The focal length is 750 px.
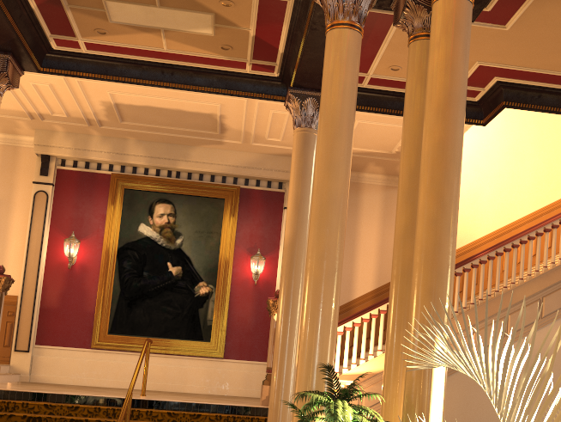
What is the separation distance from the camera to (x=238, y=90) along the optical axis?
11.0 meters

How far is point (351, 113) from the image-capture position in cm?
722

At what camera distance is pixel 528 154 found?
16.2 metres

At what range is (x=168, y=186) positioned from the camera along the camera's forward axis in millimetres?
15114

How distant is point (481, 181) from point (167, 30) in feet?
28.1

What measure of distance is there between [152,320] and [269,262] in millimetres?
2562

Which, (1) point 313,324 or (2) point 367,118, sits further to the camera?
(2) point 367,118

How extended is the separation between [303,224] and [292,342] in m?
1.60

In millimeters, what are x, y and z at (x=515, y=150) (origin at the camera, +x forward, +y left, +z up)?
(16196, -5107, 1290)

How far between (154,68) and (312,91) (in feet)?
7.45

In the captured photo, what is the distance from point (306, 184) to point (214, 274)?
5.10 meters

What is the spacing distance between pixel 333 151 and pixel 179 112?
6.52 meters

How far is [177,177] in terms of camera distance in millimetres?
15247

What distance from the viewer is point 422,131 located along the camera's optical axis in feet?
23.6

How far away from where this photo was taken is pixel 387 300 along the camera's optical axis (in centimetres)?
1142

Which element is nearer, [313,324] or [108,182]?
[313,324]

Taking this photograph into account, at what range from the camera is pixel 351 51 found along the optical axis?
7312mm

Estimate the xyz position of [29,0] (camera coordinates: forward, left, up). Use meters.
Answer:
(9.35, 2.97, 2.44)

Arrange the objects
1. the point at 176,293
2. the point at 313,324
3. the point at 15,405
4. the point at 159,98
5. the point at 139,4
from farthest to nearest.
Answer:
1. the point at 176,293
2. the point at 159,98
3. the point at 15,405
4. the point at 139,4
5. the point at 313,324

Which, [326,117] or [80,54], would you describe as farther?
[80,54]

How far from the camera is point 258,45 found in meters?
10.0

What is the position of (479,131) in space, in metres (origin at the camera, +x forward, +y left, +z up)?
(16.21, -4.30, 1.69)

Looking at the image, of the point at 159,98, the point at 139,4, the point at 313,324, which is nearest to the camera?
the point at 313,324
